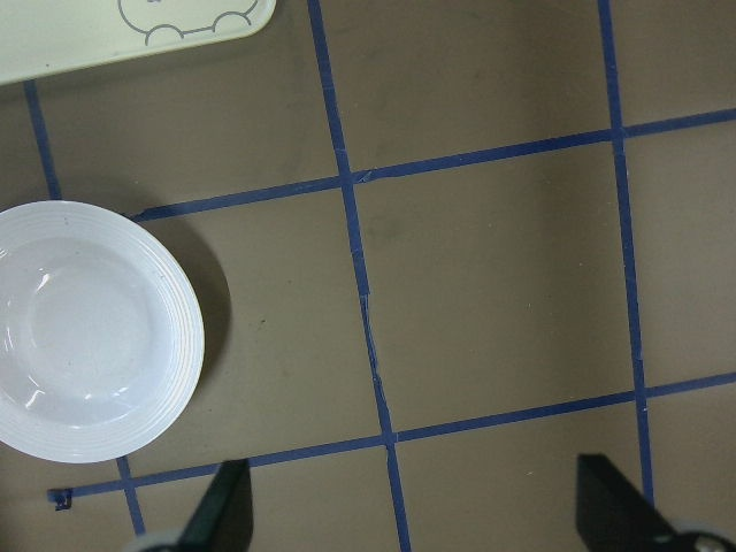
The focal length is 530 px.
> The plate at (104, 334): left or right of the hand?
From what I can see, left.
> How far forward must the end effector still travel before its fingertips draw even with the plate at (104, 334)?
About 311 mm.
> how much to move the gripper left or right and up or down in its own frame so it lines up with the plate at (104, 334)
It's 248 mm to the left and 28 mm down.
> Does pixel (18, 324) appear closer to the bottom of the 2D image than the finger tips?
No.
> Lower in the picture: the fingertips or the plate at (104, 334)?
The fingertips are lower in the picture.
